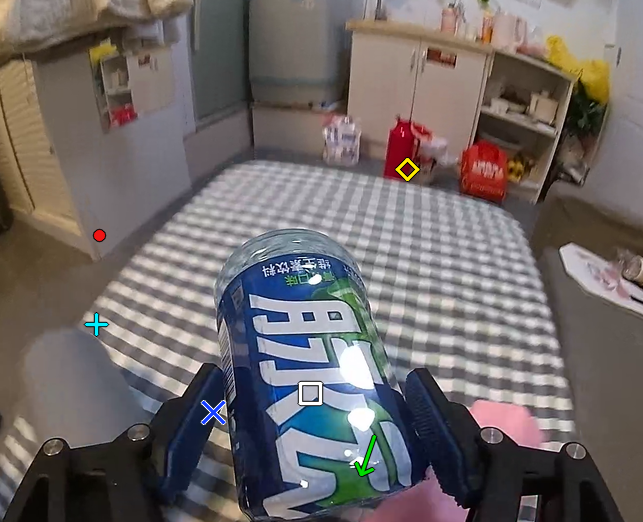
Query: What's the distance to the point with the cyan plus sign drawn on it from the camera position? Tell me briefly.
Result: Around 20.9 cm.
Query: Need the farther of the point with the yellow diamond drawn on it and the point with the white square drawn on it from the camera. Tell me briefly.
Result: The point with the yellow diamond drawn on it is more distant.
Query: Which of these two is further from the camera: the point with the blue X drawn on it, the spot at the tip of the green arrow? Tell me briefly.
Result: The point with the blue X drawn on it is further away.
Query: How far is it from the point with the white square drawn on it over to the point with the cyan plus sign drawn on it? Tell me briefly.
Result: Approximately 21.9 cm.
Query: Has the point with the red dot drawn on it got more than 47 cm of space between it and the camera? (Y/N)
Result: Y
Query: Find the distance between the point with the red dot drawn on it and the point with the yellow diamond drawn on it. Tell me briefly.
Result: Just about 135.1 cm.
